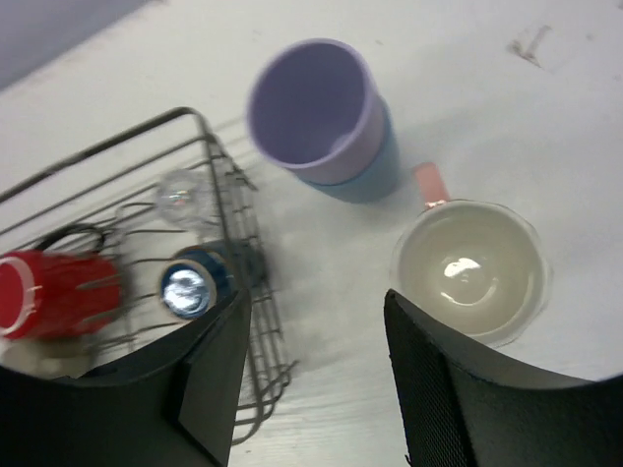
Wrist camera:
What's the camera depth reading for the pink cup at (x=470, y=267)? Answer in centimetres. No need to be exact. Say it as you would aloud.
Thirty-one centimetres.
Estimate, in the real 3D scene, the distance from the pink cup at (x=470, y=267) to pixel (x=423, y=134). Answer in centimetres. No need to be exact. Say it as you would aloud.
Twelve centimetres.
distance from camera to pixel (x=222, y=370)? Answer in centimetres. No need to be exact. Say it as you would aloud.
Ten centimetres.
For this image, determine the depth of pixel (x=423, y=134). Answer in centimetres. No need to be exact. Say it as you would aloud.
Thirty-four centimetres.
Pixel (x=175, y=148) and pixel (x=541, y=57): distance? Answer in centimetres. No need to be exact. Say it as you would aloud.
Thirty-seven centimetres.
